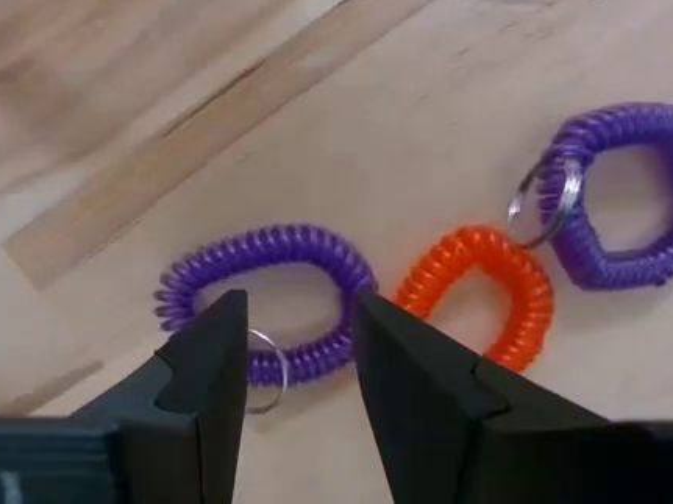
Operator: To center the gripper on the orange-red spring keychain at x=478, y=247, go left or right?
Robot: right
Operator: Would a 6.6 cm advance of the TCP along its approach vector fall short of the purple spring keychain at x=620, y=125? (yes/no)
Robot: No
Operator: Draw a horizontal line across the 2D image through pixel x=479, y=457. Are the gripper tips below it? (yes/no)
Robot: No
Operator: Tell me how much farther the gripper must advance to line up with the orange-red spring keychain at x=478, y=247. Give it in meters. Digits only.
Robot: 0.029
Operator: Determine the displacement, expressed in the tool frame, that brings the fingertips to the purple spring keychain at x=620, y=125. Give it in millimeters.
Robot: 82 to the right, 37 up, 33 forward
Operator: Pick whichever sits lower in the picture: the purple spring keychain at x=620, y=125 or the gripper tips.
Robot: The gripper tips
